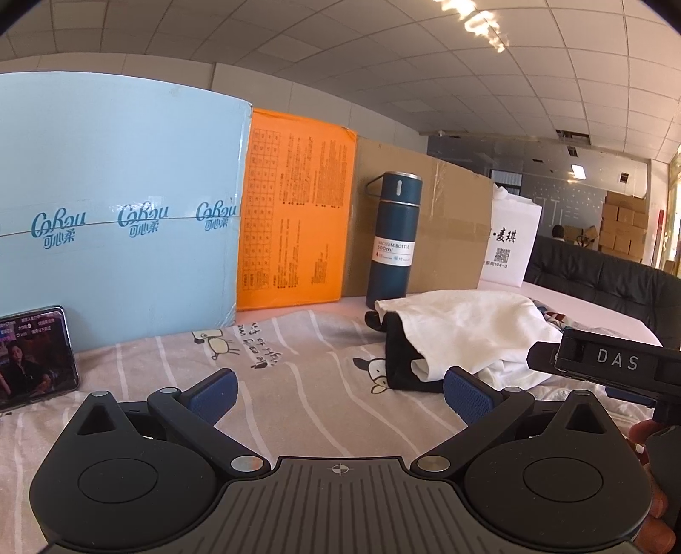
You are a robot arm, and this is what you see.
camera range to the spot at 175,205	10.9 inches
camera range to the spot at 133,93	7.8 inches
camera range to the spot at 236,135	12.2 inches
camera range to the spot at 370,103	176.1 inches
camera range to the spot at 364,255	21.4 inches
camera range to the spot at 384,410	9.6 inches
